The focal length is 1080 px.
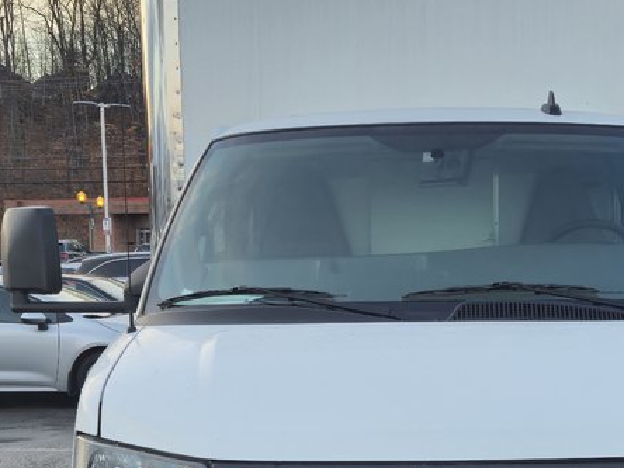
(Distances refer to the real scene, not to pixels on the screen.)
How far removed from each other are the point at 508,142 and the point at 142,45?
2.12 meters

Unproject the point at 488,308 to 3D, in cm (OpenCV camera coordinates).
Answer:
(54, 23, 325)

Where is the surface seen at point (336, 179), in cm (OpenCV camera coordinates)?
(9, -19, 386)

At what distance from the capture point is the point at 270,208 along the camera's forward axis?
3.83 m

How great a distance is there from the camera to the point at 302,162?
13.0 feet

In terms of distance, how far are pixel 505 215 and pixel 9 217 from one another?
6.13ft

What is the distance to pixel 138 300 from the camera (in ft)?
13.2

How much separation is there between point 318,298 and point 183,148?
76.4 inches

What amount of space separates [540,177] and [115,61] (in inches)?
3102

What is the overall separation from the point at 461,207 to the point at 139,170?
177 ft

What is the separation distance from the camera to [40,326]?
37.7 feet

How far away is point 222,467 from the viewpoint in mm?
2496

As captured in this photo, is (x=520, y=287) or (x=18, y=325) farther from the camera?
(x=18, y=325)

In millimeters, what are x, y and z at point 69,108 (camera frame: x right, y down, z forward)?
(-17340, -8840, 80802)

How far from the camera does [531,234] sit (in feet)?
11.9

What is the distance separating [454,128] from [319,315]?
1088 millimetres

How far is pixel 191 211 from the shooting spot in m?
3.92

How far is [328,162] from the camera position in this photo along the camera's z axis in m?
3.94

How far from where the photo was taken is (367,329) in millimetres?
3085
